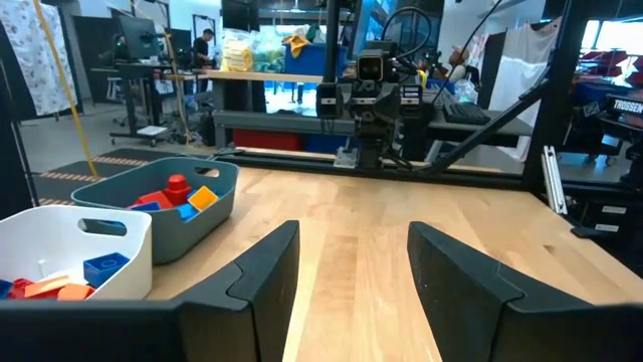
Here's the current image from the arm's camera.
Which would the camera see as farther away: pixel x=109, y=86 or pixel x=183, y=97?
pixel x=109, y=86

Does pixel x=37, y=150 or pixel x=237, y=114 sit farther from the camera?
pixel x=37, y=150

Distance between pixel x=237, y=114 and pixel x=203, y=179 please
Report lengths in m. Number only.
2.33

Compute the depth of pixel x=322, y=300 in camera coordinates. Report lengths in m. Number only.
0.35

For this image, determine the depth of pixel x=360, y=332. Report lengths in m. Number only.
0.31

